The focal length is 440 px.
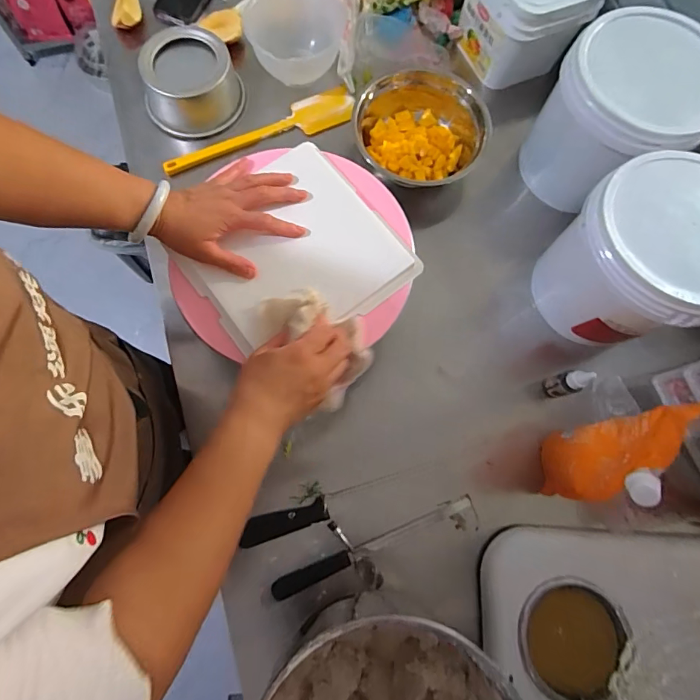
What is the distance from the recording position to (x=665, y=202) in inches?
20.12

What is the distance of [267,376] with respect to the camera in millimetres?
397

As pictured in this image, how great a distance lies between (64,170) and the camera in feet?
1.28

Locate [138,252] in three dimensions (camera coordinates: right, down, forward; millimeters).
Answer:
(-557, -256, 1116)

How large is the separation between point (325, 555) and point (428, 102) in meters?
0.69

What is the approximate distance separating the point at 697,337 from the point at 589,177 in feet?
1.04

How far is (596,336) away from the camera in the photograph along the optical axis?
2.046 feet

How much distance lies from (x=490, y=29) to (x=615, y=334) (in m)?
0.51

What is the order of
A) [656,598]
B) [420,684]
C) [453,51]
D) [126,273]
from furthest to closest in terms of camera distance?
[126,273], [453,51], [656,598], [420,684]

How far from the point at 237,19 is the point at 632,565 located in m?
0.99

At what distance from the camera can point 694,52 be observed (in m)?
0.57

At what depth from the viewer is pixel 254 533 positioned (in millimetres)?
553

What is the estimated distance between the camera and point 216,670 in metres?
1.14

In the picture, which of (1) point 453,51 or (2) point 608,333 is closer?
(2) point 608,333

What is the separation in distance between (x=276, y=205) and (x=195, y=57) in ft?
1.16

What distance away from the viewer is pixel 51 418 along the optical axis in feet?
0.91

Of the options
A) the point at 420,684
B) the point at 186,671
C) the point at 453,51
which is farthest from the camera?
the point at 186,671

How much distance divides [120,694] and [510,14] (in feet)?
2.90

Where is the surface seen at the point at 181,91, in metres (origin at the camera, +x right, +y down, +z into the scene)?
(-0.250, -0.382, 0.623)

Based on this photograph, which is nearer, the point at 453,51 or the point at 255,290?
the point at 255,290

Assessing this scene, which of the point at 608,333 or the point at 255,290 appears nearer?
the point at 255,290

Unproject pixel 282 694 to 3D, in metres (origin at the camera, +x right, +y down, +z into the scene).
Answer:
(-0.069, 0.339, 0.446)

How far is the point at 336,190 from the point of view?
530mm
